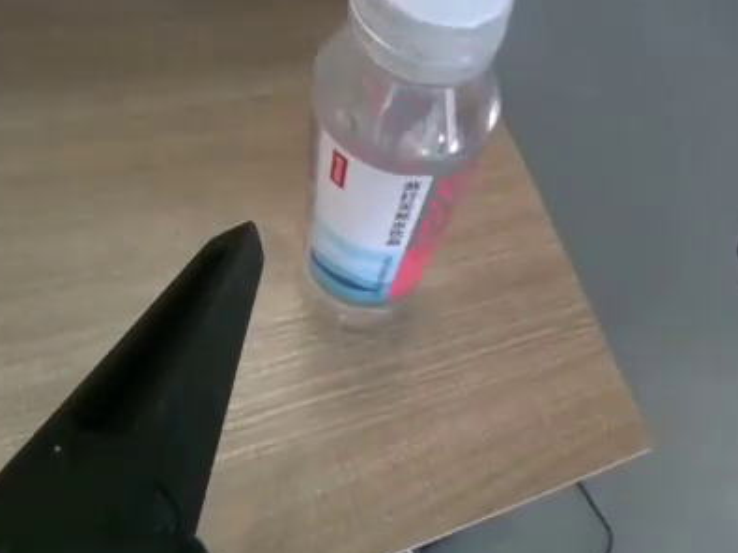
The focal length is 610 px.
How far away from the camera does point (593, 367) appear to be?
0.32 metres

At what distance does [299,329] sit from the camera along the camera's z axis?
301mm

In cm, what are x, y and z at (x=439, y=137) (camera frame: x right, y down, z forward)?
(2.1, -4.0, 17.4)

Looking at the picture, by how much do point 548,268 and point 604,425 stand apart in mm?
92

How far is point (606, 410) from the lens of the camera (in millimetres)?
309

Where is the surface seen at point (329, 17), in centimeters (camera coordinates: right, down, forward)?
(-2.3, -16.1, 38.1)

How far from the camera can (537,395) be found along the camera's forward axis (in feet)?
1.01

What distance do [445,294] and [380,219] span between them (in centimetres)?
12.9

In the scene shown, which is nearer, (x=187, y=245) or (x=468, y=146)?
(x=468, y=146)

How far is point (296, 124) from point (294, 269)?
3.48 inches

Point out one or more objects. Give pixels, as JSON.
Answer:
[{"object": "clear water bottle", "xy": [406, 142]}, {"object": "wooden counter", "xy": [23, 311]}]

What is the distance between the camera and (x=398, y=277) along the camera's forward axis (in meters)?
0.25

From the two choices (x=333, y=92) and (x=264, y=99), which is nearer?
(x=333, y=92)

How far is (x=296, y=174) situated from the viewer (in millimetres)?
333

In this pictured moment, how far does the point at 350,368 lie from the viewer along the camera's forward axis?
300mm

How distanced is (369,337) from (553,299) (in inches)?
4.26

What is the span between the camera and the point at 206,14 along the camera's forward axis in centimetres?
36.3
